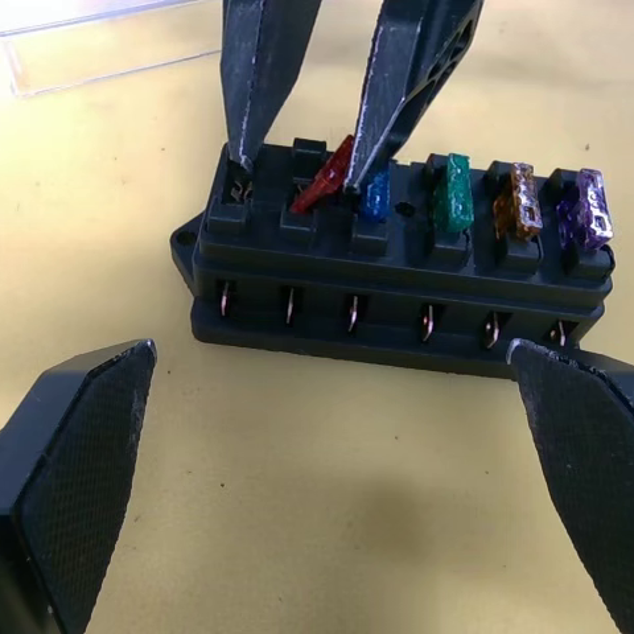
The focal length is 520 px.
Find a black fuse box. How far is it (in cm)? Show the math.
Position in the image: (324, 283)
Endpoints: (174, 233), (611, 282)
Size in the image = sqrt((611 - 174)^2 + (282 - 233)^2) = 440 px
Physical size ≈ 11.3 cm
Distance = focal length * physical size / size in the image = 520 * 11.3 / 440 = 13.4 cm
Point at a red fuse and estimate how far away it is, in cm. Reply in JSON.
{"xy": [329, 178], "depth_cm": 12.0}
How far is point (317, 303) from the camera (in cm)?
12.9
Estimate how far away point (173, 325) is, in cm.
13.9
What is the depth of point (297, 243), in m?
0.12
